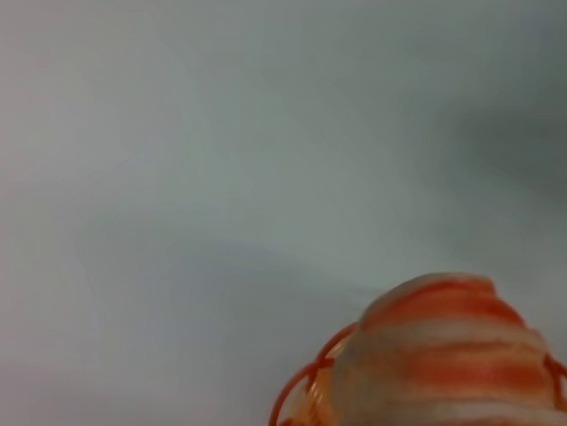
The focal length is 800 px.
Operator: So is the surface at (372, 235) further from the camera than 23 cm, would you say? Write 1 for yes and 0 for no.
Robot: 1
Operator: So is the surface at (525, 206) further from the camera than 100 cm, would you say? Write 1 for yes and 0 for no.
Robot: 0
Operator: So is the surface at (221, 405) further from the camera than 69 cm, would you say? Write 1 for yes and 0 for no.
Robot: 0
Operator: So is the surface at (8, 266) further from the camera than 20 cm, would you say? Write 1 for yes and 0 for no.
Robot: 1
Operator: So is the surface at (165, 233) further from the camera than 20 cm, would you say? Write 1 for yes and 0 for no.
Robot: 1
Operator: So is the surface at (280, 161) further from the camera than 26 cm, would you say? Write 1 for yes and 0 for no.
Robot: 1
